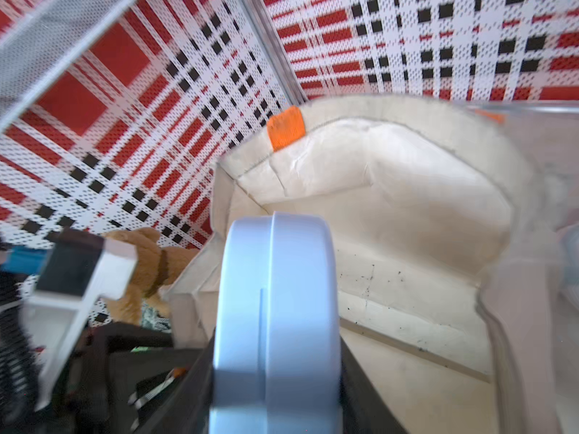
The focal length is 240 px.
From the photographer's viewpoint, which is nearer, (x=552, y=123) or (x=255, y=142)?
(x=255, y=142)

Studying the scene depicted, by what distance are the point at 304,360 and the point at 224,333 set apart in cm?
2.6

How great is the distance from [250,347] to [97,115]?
49.4 cm

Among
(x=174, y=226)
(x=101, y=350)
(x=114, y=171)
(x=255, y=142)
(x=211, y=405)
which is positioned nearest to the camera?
(x=211, y=405)

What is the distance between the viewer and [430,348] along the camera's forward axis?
292 millimetres

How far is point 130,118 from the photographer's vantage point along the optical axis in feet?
1.406

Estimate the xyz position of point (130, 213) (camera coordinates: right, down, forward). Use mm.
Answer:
(-334, -7, 480)

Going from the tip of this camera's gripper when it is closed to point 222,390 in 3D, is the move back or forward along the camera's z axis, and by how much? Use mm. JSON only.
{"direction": "back", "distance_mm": 24}

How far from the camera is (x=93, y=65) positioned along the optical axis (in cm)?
36.8

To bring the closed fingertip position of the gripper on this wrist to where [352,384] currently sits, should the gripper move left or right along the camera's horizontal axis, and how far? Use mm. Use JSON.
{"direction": "right", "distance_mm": 26}

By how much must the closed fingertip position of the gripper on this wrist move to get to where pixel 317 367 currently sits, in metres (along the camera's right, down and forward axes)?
(0.016, -0.008, -0.022)

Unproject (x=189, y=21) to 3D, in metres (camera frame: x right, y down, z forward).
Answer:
(-0.196, -0.355, 0.451)

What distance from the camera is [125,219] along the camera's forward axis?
47.8cm

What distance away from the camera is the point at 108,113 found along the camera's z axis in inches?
15.80

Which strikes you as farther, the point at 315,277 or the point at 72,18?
the point at 72,18

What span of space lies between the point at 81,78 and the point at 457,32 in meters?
0.610

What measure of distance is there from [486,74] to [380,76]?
18.2cm

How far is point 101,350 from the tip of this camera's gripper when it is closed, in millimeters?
139

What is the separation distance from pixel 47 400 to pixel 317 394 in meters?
0.168

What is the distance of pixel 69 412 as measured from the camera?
126mm

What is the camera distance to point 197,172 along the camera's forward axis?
567mm

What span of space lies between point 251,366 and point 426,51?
56.2 cm

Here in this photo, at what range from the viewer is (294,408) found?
0.072m

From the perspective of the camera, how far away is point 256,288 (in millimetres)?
81

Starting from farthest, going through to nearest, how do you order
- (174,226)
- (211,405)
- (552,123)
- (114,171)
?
(174,226), (114,171), (552,123), (211,405)

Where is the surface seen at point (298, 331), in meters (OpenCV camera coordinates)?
(0.002, 0.033, 0.076)

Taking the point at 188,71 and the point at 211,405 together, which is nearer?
the point at 211,405
